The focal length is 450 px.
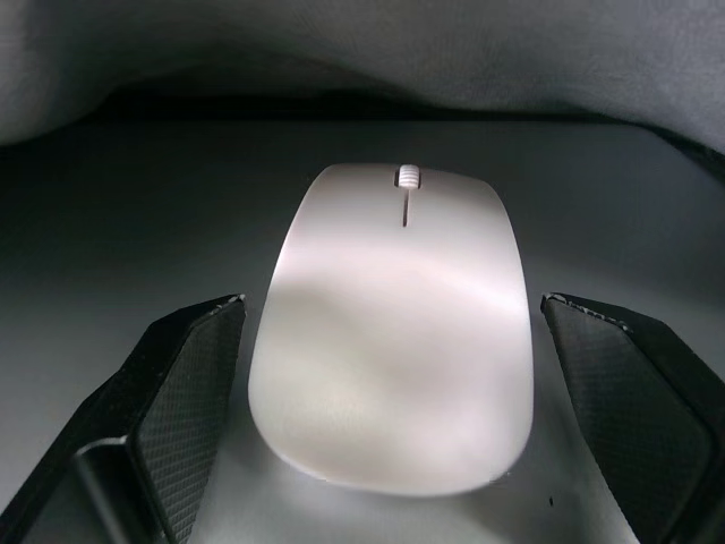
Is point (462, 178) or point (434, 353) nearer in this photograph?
point (434, 353)

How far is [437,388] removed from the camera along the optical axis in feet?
0.26

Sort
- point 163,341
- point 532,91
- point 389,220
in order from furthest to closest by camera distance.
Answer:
point 532,91, point 389,220, point 163,341

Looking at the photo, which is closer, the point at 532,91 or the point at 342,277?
the point at 342,277

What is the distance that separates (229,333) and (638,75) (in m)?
0.16

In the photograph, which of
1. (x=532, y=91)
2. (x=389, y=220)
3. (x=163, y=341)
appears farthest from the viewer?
(x=532, y=91)

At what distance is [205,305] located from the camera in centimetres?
9.1

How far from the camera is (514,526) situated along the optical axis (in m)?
0.08

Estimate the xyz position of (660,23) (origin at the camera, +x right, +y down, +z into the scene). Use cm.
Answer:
(8.5, -7.0, 12.4)

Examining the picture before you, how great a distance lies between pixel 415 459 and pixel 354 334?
25 mm

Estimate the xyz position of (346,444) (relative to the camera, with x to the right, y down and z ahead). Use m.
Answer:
(-0.003, 0.031, 0.077)

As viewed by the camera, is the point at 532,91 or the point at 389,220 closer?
the point at 389,220

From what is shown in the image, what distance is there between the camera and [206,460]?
77 millimetres

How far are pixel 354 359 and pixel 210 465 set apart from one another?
3.2 centimetres

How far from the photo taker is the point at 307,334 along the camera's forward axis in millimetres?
87

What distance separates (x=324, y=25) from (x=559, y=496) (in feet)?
0.45

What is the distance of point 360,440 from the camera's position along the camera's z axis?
3.04 inches

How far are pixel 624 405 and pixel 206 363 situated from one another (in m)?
0.07

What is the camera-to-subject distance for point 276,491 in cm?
8.7

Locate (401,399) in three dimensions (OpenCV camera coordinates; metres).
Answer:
(0.007, 0.023, 0.079)

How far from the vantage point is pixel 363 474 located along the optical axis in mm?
77

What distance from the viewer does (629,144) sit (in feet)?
0.60

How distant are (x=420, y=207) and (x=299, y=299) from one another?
41 mm
